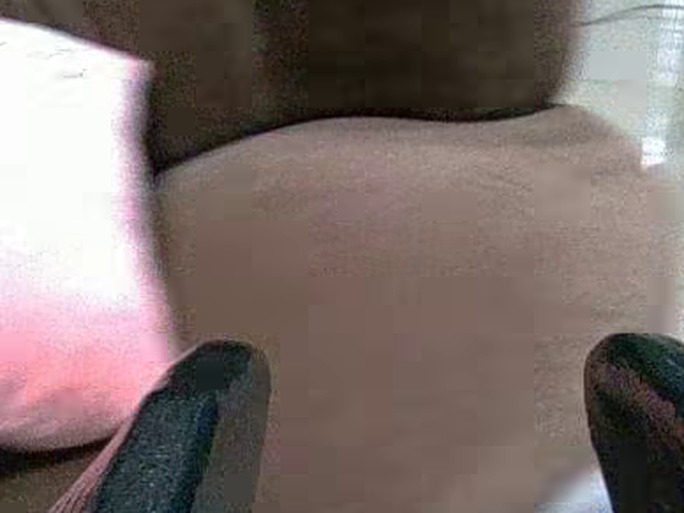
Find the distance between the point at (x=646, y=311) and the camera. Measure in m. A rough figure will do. The point at (x=646, y=311) sits about 0.51 meters away.
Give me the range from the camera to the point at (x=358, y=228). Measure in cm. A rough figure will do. The point at (x=358, y=228) sits about 58 centimeters away.
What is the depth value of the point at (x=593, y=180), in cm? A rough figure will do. It's roughly 61 centimeters from the lens.
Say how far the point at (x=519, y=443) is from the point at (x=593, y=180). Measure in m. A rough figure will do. Estimated: 0.27 meters.
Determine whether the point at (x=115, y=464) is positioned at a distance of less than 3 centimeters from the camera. no
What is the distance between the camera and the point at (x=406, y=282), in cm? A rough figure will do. It's roughly 52 centimeters from the lens.
